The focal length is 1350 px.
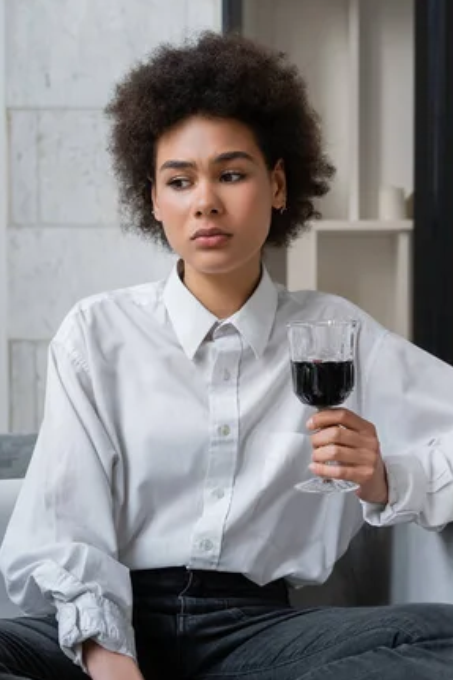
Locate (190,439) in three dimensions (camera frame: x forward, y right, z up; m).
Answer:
(1.82, -0.05, -0.13)

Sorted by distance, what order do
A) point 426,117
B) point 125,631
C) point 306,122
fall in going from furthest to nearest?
point 426,117 > point 306,122 > point 125,631

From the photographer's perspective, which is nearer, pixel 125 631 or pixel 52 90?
pixel 125 631

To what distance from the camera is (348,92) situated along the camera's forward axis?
3.15m

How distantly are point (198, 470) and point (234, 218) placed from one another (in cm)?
34

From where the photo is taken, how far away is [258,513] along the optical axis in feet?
6.00

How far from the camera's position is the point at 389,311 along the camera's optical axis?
3.14 metres

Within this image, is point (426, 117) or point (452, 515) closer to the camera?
point (452, 515)

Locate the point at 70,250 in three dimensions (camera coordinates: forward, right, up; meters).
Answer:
(3.37, -0.39, 0.22)

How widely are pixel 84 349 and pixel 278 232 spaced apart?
0.42 metres

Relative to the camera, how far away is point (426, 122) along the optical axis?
303 cm

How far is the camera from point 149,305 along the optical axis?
192 cm

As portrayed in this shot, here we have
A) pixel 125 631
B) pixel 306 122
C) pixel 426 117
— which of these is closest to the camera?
pixel 125 631

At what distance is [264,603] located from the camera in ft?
5.92

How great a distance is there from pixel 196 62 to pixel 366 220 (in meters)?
1.29

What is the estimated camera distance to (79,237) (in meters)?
3.37

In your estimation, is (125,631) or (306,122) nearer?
(125,631)

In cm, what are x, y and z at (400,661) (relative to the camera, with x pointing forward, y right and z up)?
(152, 20, -36)

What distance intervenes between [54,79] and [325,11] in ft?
2.27

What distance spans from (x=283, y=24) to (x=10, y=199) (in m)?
0.80

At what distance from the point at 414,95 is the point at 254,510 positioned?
4.93 feet

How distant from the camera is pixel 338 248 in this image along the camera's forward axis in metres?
3.16

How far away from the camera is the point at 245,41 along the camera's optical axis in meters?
2.00
